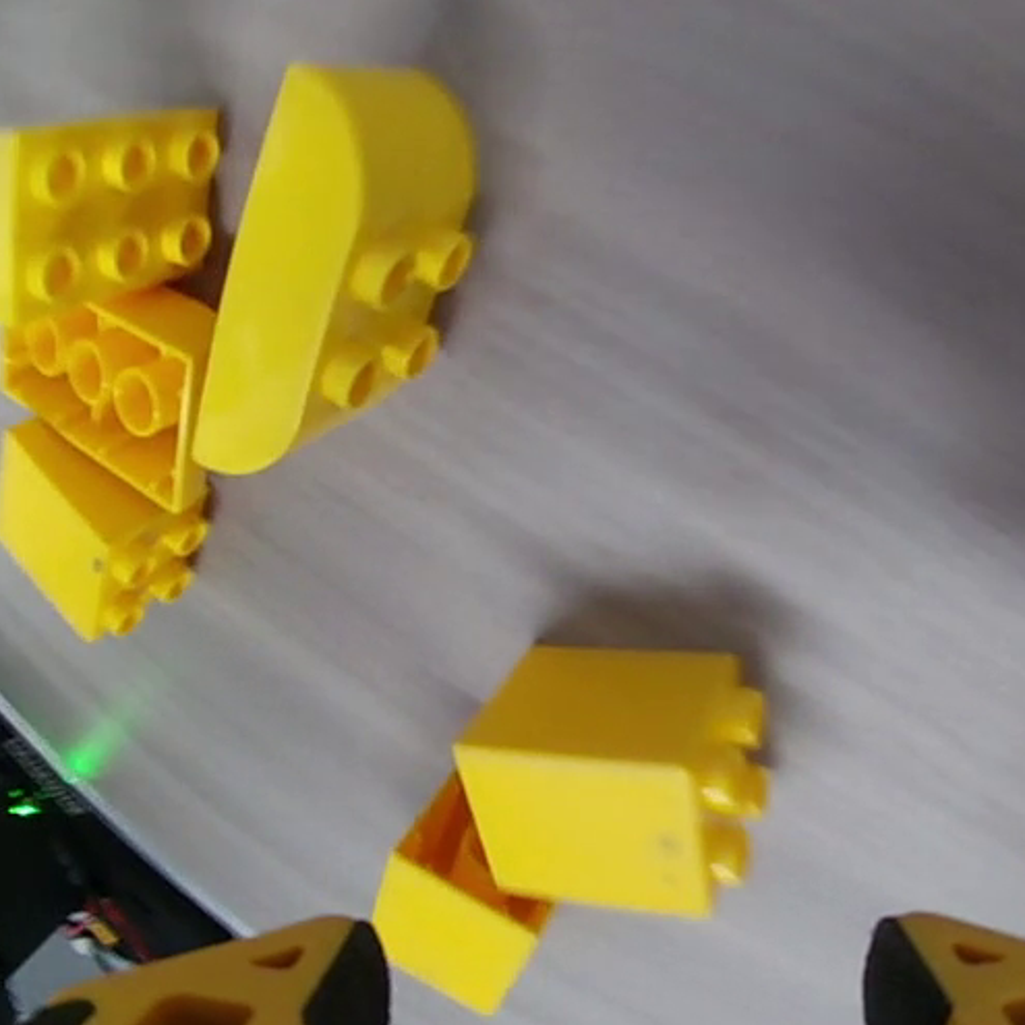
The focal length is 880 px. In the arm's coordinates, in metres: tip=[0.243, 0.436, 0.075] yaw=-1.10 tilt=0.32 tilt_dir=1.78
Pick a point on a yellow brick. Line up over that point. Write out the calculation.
Yellow brick: pixel (607, 771)
Where the gripper would land: (739, 766)
Offset right in the image ≈ -0.018 m
Offset up in the image ≈ 0.002 m
Image right, in the arm's axes = (cos(yaw), sin(yaw)) = (cos(-1.10), sin(-1.10)) = (0.454, -0.891)
Image up, in the arm's axes = (-sin(yaw), cos(yaw)) = (0.891, 0.454)
Move = offset right * image right + offset up * image up = -0.018 * (0.454, -0.891) + 0.002 * (0.891, 0.454) = (-0.006, 0.017) m
New position = tip + move = (0.243, 0.436) + (-0.006, 0.017) = (0.237, 0.453) m
Distance to move = sqrt((-0.006)^2 + 0.017^2) = 0.018 m
Lined up to begin with (within 0.02 m)? 0.018 < 0.02, so yes
